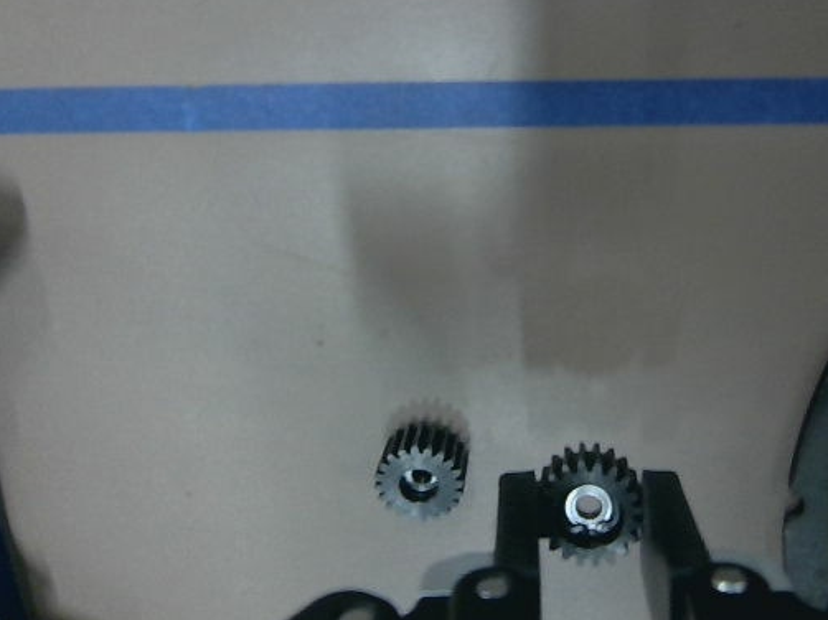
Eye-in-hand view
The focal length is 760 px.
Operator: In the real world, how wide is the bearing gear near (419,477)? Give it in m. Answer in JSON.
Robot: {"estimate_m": 0.020}
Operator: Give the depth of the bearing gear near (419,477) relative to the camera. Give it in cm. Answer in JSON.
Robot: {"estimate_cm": 18.8}
